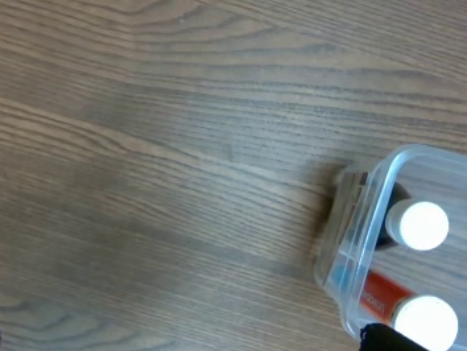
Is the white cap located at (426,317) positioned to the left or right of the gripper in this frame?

Right, no doubt.

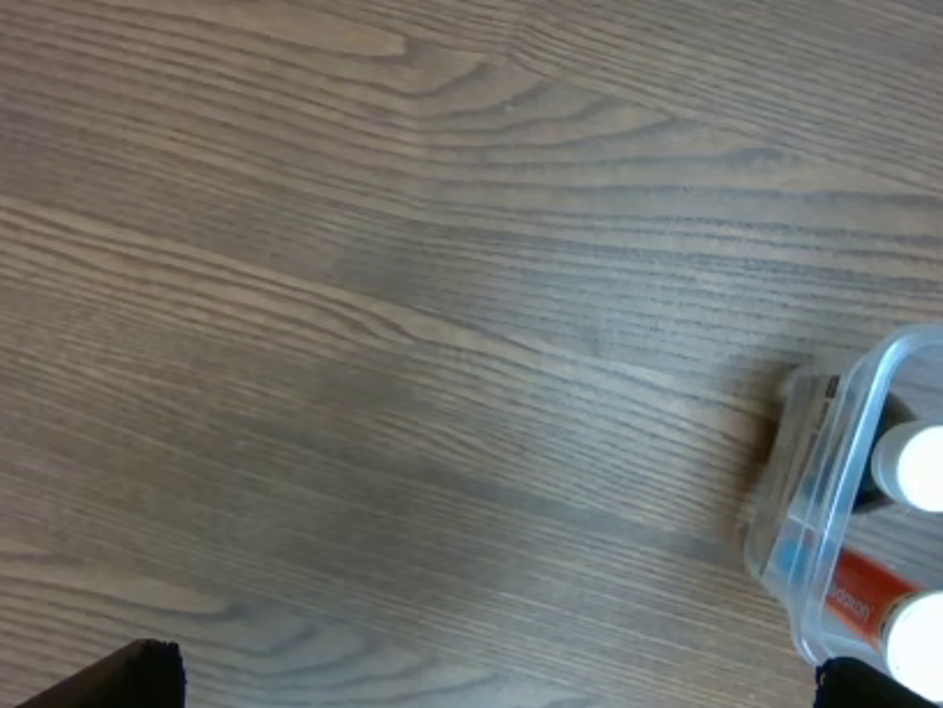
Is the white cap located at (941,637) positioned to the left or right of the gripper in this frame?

Right, no doubt.

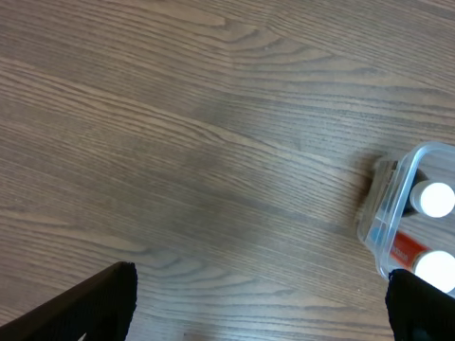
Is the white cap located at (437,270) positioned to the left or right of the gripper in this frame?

Right, no doubt.

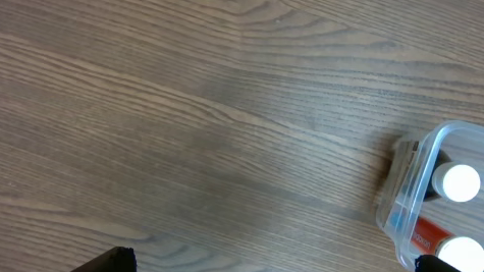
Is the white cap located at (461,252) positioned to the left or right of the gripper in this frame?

Right, no doubt.

